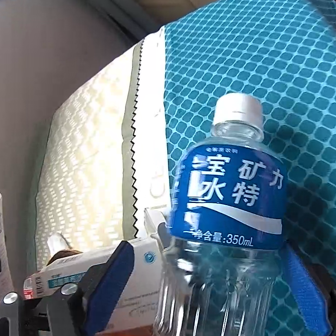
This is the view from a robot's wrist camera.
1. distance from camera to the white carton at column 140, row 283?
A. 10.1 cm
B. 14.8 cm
B.
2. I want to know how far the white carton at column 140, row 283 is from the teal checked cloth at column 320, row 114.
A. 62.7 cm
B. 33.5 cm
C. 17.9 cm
C.
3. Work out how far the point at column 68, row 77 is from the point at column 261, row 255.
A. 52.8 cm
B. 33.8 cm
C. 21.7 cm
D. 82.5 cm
D.
